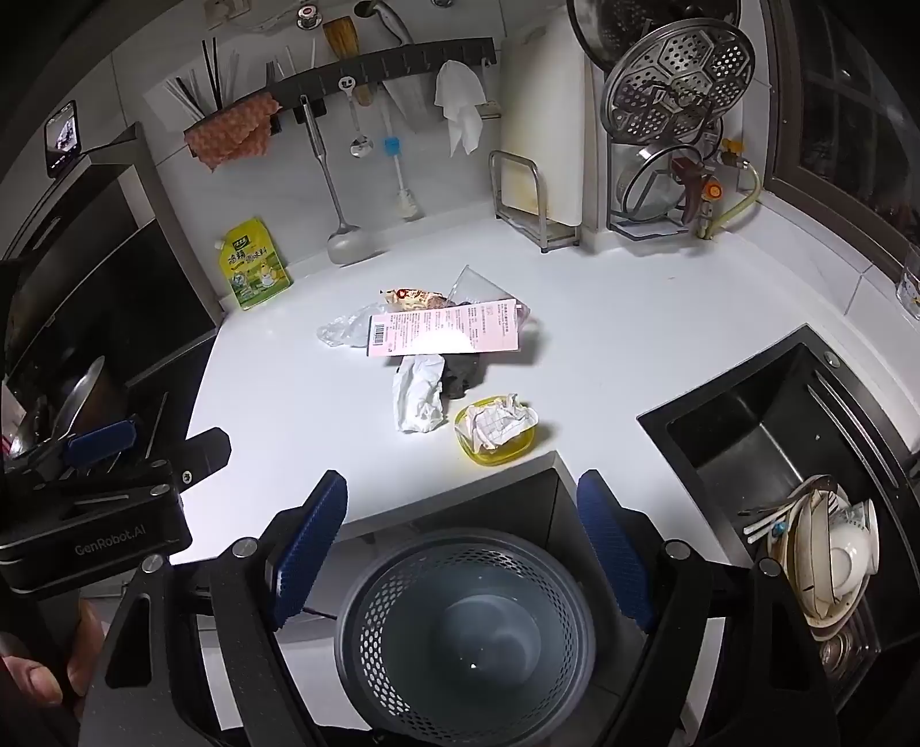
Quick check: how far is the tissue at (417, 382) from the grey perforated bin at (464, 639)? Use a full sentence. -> The segment joining the tissue at (417, 382) and the grey perforated bin at (464, 639) has a length of 17.3 inches.
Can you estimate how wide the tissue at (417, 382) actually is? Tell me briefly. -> Width-wise, the tissue at (417, 382) comes in at 2.0 inches.
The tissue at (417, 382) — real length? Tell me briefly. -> The estimated length of the tissue at (417, 382) is 3.4 inches.
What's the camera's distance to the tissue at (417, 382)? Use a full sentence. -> The camera sees the tissue at (417, 382) at a depth of 14.9 inches.
